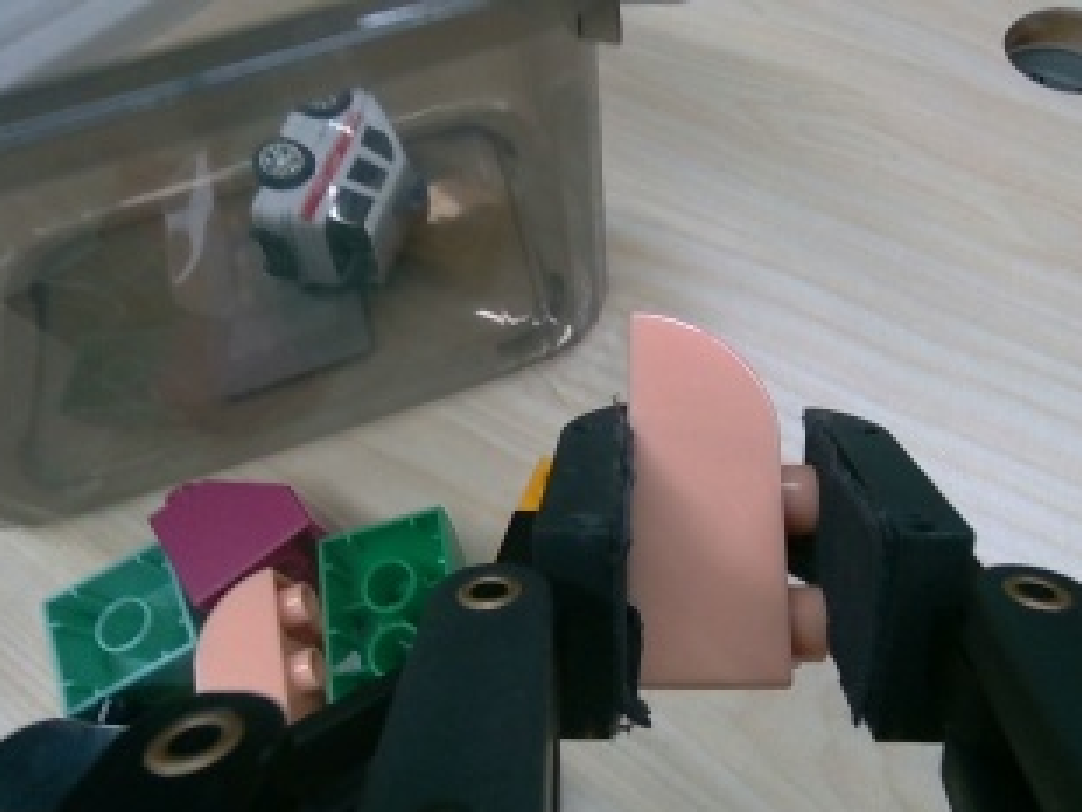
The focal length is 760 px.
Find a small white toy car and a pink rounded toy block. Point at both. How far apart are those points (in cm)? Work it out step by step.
Small white toy car: pixel (341, 190), depth ≈ 14.4 cm
Pink rounded toy block: pixel (236, 526), depth ≈ 18.3 cm
Difference across the image ≈ 8.1 cm
Depth difference = 18.3 - 14.4 = 3.9 cm
Total distance = √(difference across the image² + depth difference²) = √(8.1² + 3.9²) = 9.0 cm
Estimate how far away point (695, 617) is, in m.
0.087
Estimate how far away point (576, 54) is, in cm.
14.1
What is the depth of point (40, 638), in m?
0.205
